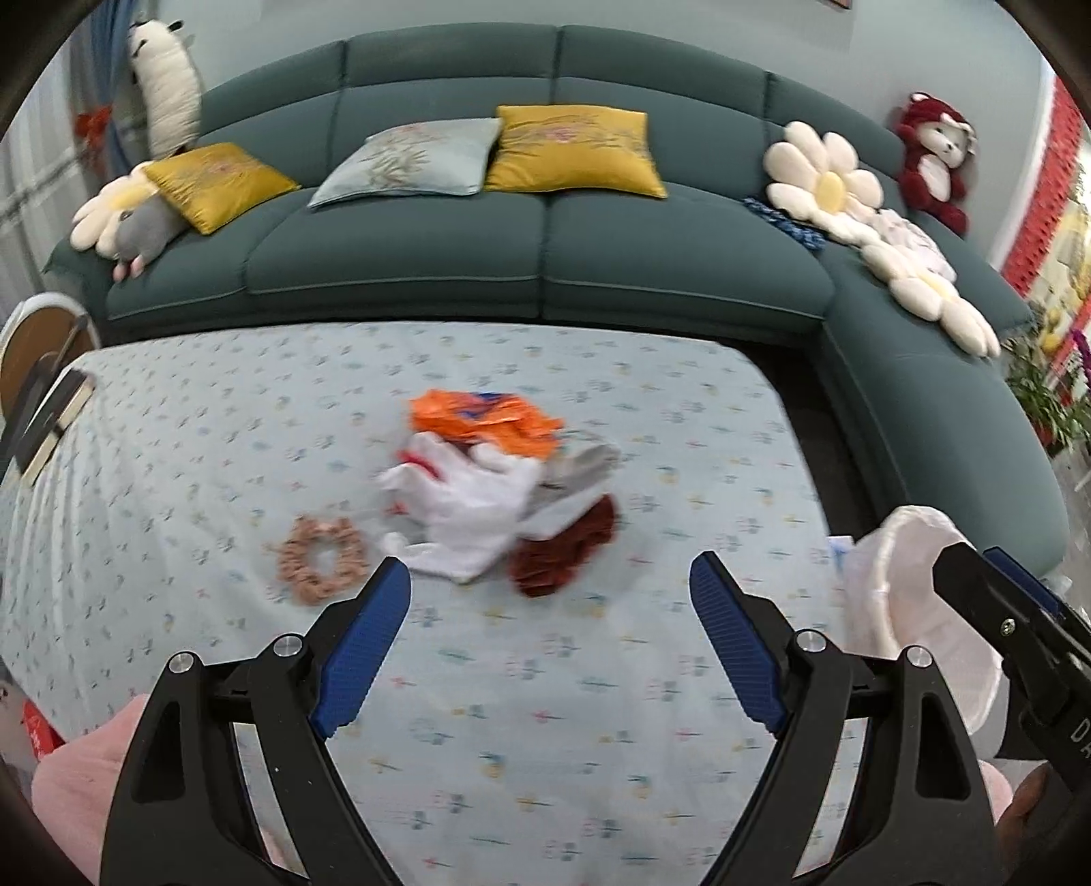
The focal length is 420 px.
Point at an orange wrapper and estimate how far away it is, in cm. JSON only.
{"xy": [485, 416], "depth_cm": 32.0}
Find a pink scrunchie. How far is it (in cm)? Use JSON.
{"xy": [318, 559], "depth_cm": 28.2}
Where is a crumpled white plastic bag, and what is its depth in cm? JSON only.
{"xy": [471, 505], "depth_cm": 28.6}
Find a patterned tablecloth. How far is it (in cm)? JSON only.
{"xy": [546, 716], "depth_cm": 23.0}
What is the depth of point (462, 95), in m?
0.94
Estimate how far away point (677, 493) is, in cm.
34.3
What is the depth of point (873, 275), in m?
0.79
